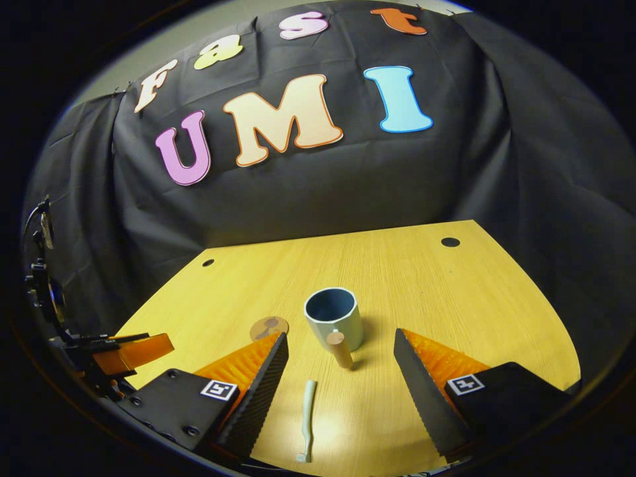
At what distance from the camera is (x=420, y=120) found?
0.491 metres

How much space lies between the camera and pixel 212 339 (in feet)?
1.180

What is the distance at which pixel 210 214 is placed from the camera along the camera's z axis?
0.756m

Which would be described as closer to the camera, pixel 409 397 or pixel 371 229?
pixel 409 397

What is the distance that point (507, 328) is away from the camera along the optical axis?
0.203 meters

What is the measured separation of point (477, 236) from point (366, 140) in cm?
44.5

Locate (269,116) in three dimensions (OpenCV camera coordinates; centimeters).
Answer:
(-16.4, -43.6, 56.1)

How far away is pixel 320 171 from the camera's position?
625mm

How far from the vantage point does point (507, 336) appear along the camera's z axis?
19.2 centimetres

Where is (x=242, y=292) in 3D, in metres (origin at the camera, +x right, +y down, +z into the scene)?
(-0.194, 0.153, 0.508)

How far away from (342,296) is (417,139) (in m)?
0.547

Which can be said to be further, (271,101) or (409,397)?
(271,101)

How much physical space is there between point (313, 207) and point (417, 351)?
617 millimetres

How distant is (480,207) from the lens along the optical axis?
0.558m

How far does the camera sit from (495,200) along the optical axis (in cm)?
52.5

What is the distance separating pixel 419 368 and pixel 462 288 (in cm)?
33.1

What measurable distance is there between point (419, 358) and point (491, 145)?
2.464 feet

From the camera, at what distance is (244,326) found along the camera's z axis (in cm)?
38.8

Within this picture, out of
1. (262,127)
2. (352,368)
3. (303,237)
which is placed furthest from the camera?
(303,237)

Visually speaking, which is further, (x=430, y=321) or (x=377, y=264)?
(x=377, y=264)

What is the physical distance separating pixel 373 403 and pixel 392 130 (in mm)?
705

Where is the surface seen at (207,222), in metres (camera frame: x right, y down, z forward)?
(-0.445, -0.072, 0.773)

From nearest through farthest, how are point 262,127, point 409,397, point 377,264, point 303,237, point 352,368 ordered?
1. point 409,397
2. point 352,368
3. point 377,264
4. point 262,127
5. point 303,237
